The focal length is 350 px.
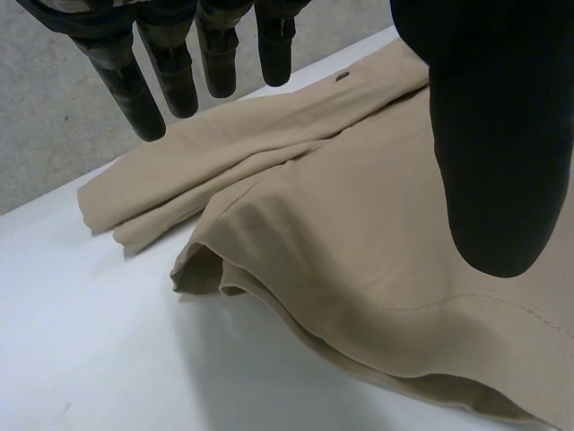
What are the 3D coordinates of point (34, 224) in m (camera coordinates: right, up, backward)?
(-0.350, -0.008, -0.482)

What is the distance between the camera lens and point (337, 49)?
0.830 meters

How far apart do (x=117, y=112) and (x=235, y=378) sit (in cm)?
62.5

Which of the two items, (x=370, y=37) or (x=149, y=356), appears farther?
(x=370, y=37)

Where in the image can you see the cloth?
(360,233)

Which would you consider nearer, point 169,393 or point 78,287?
point 169,393

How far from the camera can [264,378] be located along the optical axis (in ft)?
0.558

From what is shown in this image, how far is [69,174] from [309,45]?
0.571 m

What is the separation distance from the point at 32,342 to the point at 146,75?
1.783 feet

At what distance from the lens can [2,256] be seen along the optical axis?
0.420 metres

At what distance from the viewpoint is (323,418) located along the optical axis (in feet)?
0.483

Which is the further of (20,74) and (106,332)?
(20,74)

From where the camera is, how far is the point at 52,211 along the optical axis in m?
0.506

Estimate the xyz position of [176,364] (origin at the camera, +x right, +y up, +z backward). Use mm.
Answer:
(-62, -81, -194)

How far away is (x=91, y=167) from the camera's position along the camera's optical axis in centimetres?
66.1

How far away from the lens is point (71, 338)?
0.798 feet

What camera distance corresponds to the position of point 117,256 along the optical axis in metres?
0.321

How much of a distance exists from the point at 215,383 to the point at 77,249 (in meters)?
0.265
